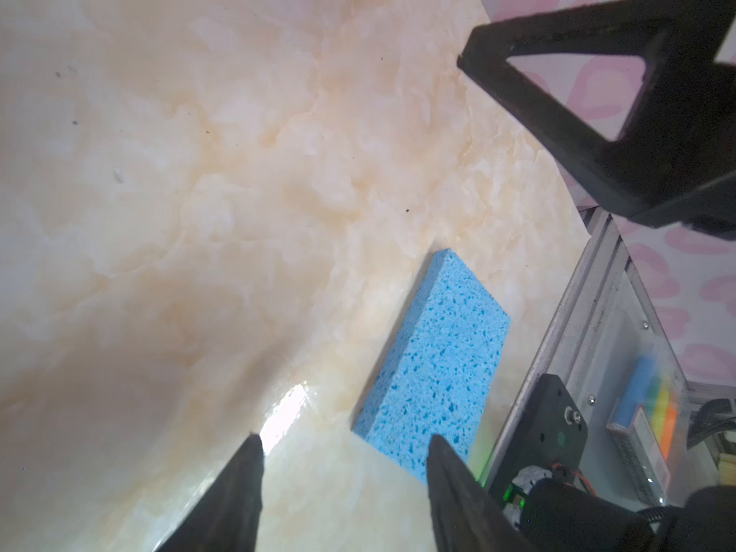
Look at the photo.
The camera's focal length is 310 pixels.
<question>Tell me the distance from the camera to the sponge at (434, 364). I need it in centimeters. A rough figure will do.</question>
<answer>around 19 cm</answer>
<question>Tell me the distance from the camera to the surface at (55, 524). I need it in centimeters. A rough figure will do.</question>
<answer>around 10 cm</answer>
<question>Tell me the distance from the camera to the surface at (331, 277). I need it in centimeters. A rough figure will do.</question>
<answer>around 17 cm</answer>
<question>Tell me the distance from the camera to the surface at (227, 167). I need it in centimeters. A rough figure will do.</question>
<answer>around 14 cm</answer>
